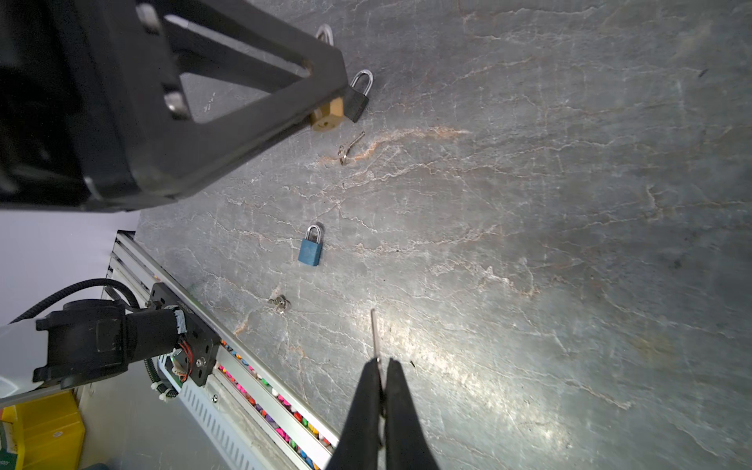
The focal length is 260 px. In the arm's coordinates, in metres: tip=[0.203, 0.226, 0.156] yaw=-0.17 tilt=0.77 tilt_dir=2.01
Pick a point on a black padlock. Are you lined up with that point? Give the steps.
Black padlock: pixel (358, 105)
Where the gripper would land if it went straight down: (461, 312)
Gap right in the image ≈ -0.097 m
Gap up in the image ≈ 0.197 m
Image right, in the arm's axes = (cos(yaw), sin(yaw)) = (cos(-0.17), sin(-0.17)) = (0.986, -0.169)
Image up, in the arm's axes = (-sin(yaw), cos(yaw)) = (0.169, 0.986)
Move = gap right × image right + gap up × image up = -0.097 × (0.986, -0.169) + 0.197 × (0.169, 0.986) = (-0.062, 0.211) m
Target = tip + move = (0.203, 0.226) + (-0.062, 0.211) = (0.141, 0.437) m
Distance to move = √((-0.062)² + 0.211²) = 0.220 m
Lined up (within 0.02 m)? 0.220 ≥ 0.02, so no
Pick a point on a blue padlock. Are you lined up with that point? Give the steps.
Blue padlock: pixel (309, 255)
Where the gripper would land if it went straight down: (461, 312)
Gap right in the image ≈ -0.162 m
Gap up in the image ≈ 0.048 m
Image right, in the arm's axes = (cos(yaw), sin(yaw)) = (cos(-0.17), sin(-0.17)) = (0.986, -0.169)
Image up, in the arm's axes = (-sin(yaw), cos(yaw)) = (0.169, 0.986)
Move = gap right × image right + gap up × image up = -0.162 × (0.986, -0.169) + 0.048 × (0.169, 0.986) = (-0.152, 0.075) m
Target = tip + move = (0.203, 0.226) + (-0.152, 0.075) = (0.051, 0.301) m
Distance to move = √((-0.152)² + 0.075²) = 0.169 m
Lined up (within 0.02 m)? 0.169 ≥ 0.02, so no
